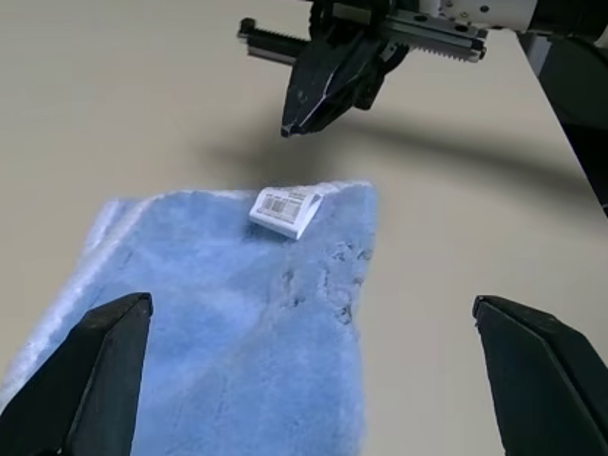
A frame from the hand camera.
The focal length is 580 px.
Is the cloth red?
No, the cloth is light blue.
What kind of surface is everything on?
It is a plain, smooth beige surface, likely a tabletop.
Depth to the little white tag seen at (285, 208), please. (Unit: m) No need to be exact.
Close to 0.29 meters.
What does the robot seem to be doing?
It seems to be handling a towel-like cloth, perhaps to fold or spread it.
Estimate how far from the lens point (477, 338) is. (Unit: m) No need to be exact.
The depth is 0.28 meters.
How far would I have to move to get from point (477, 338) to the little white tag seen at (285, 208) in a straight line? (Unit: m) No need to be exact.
approx 0.11 meters
